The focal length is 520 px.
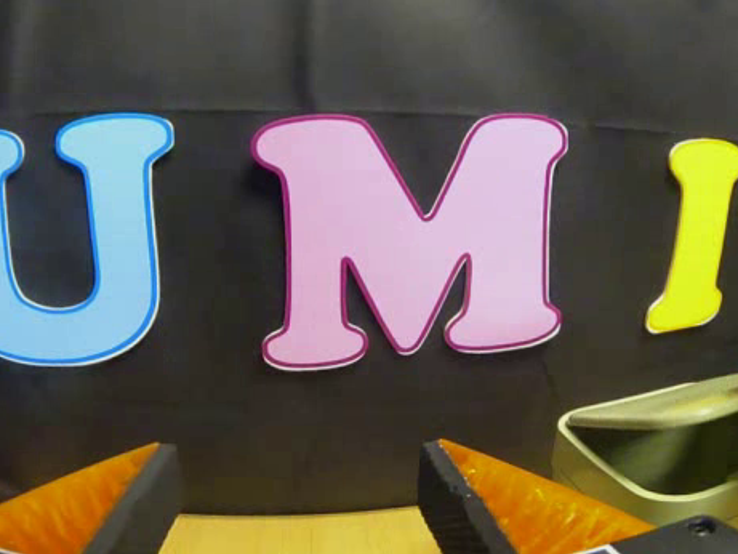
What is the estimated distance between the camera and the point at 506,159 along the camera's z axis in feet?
1.78

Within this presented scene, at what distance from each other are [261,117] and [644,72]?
49.2 cm

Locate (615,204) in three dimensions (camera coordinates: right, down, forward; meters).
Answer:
(0.305, -0.091, 0.572)

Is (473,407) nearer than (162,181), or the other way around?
(162,181)

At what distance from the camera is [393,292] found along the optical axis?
550 mm

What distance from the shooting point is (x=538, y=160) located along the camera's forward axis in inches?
21.67

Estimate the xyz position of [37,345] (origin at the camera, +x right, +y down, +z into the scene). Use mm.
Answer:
(-369, 99, 489)

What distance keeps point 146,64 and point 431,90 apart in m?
0.31

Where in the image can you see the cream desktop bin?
[689,460]

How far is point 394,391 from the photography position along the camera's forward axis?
59.1 cm

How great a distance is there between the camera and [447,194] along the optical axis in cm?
53.9

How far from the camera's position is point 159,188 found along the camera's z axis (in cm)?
48.8

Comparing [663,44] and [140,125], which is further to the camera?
[663,44]

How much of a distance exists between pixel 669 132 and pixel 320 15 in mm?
474

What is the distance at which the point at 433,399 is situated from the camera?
60.4 cm

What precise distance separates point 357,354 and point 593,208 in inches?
13.24

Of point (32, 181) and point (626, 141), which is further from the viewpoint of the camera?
point (626, 141)

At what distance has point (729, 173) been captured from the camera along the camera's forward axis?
596 millimetres
